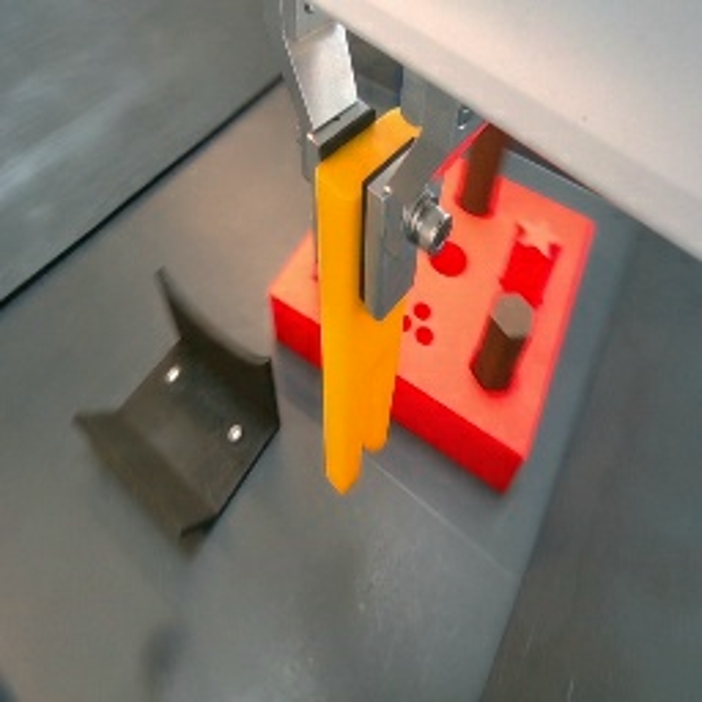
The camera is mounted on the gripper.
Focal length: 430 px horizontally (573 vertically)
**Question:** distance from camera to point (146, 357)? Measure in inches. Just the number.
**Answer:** 15.8

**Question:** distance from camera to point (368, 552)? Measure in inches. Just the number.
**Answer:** 12.7

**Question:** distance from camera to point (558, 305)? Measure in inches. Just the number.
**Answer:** 14.6

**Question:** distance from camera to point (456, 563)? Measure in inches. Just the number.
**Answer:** 12.6

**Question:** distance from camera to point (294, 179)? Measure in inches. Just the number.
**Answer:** 20.6

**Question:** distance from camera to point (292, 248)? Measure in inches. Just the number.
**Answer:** 18.5

